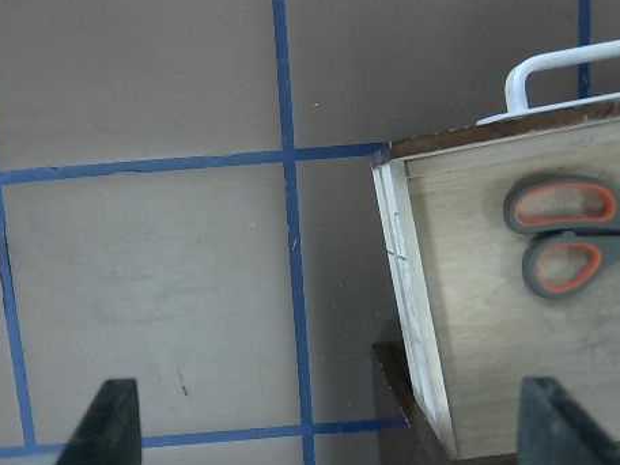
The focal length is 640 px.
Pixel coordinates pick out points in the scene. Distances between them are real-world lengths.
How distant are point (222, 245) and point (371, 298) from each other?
13.2 centimetres

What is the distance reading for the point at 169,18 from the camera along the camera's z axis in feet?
1.609

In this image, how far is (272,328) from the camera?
0.532 m

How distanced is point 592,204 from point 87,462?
38.4cm

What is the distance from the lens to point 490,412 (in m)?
0.417

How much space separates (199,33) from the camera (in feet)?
1.619

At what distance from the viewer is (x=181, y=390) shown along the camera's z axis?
21.09 inches

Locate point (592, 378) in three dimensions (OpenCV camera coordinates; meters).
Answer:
(0.182, 0.094, 0.418)

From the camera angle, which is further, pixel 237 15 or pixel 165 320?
pixel 165 320

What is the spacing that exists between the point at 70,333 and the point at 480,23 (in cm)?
41.7

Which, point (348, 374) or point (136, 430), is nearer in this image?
point (136, 430)

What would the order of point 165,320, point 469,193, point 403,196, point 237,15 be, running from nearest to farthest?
point 403,196 < point 469,193 < point 237,15 < point 165,320

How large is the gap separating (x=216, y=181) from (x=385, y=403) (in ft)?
0.712

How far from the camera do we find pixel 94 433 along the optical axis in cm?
11.7

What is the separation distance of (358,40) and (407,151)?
7.60 inches

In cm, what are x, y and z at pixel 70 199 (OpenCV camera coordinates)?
(-19.4, -2.7, 50.6)

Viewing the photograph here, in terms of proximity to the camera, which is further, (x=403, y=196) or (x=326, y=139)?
(x=326, y=139)

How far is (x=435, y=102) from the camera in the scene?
0.513 meters

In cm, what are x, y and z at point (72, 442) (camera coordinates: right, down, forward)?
(-4.3, 3.8, 11.4)

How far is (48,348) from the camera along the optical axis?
52.3 cm

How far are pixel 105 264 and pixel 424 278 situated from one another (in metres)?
0.263

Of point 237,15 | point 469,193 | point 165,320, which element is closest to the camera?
point 469,193

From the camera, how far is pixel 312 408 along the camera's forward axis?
0.545m
